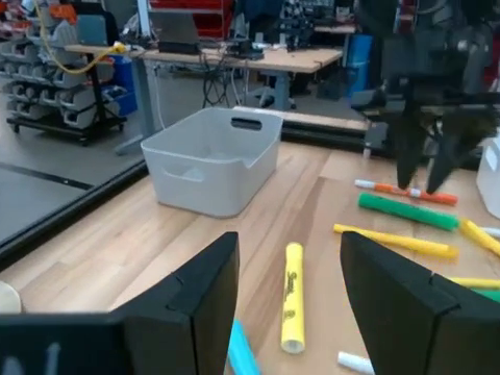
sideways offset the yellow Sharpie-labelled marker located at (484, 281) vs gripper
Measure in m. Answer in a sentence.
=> The lateral move that lines the hand up with the yellow Sharpie-labelled marker located at (484, 281) is 0.203 metres to the right.
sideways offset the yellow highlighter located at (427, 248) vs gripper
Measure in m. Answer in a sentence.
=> The lateral move that lines the hand up with the yellow highlighter located at (427, 248) is 0.170 metres to the right.
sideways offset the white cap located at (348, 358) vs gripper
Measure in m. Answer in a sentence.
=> The lateral move that lines the hand up with the white cap located at (348, 358) is 0.055 metres to the right.
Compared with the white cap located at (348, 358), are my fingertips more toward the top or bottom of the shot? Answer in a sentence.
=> The fingertips are nearer the top of the shot than the white cap located at (348, 358).
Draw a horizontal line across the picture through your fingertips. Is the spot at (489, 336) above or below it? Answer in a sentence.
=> In the picture, the spot at (489, 336) is below the fingertips.
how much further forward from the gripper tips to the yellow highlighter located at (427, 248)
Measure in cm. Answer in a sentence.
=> Looking down the gripper's axis, the fingertips are behind the yellow highlighter located at (427, 248) by 22.8 centimetres.
